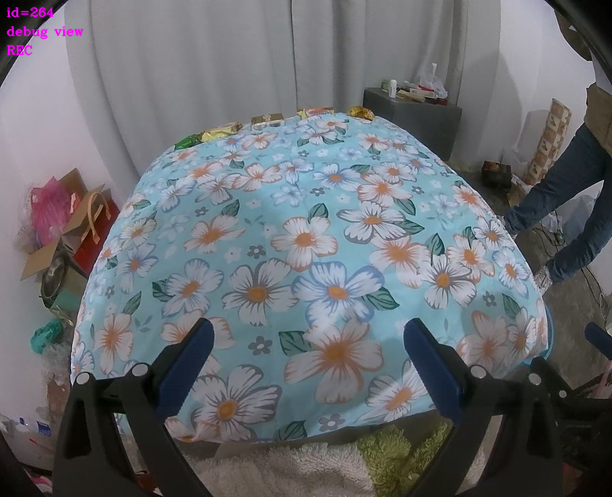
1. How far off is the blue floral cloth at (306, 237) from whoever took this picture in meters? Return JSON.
{"estimate_m": 0.231}
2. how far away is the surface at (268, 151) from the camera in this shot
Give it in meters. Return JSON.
{"estimate_m": 0.358}
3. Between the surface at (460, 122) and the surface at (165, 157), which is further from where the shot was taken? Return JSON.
{"estimate": "surface at (460, 122)"}
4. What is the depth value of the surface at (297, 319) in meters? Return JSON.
{"estimate_m": 0.177}
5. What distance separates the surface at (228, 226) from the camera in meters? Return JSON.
{"estimate_m": 0.251}
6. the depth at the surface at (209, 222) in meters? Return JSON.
{"estimate_m": 0.258}
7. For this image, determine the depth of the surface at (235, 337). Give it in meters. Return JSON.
{"estimate_m": 0.169}
